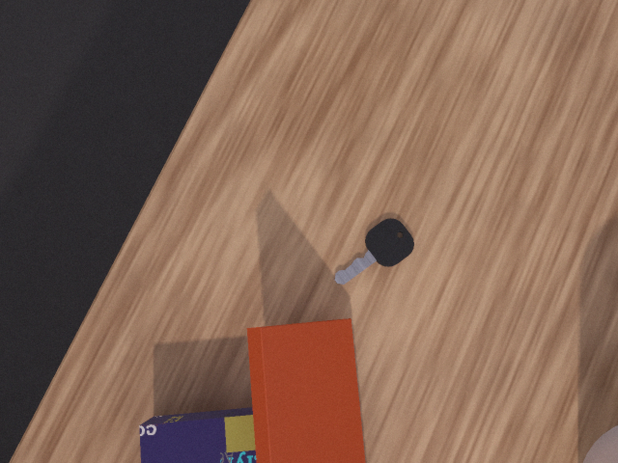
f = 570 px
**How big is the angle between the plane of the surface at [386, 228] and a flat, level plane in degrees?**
0 degrees

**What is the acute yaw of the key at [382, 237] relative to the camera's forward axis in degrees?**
53 degrees

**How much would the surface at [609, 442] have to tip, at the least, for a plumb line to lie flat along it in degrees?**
0 degrees

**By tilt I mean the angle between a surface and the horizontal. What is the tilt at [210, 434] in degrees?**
0 degrees

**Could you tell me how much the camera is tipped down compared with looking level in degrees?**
81 degrees

